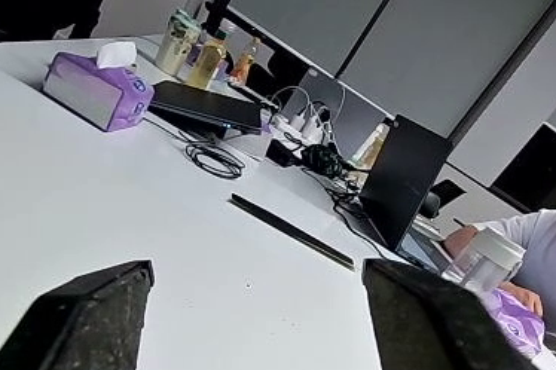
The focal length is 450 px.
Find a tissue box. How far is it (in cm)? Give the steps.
Location: (109, 95)
Endpoints: (81, 115), (110, 68)
Span in pixels = sqrt((110 - 81)**2 + (115 - 68)**2) = 55 px
Real span ~ 6.6 cm
Depth = focal length * real span / span in pixels = 450 * 6.6 / 55 = 54.0 cm
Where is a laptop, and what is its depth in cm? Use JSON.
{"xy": [192, 109], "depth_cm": 77.5}
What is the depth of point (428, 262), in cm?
93.4
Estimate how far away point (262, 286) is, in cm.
44.8
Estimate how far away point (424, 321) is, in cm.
7.0
